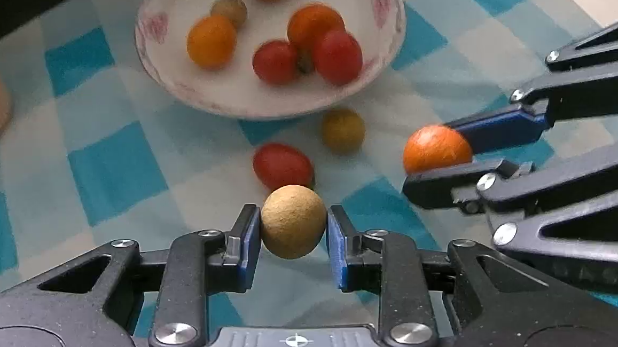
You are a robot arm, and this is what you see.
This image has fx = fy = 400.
[request] After exchanging the positions of the tan round longan at (294, 220) and the yellowish longan at (343, 129), would the camera see the yellowish longan at (343, 129) as the nearer of the two?
[reply] Yes.
[request] Leaving out the nearer of the yellowish longan at (343, 129) and the tan round longan at (294, 220) to the camera, is the tan round longan at (294, 220) the one left?
[reply] No.
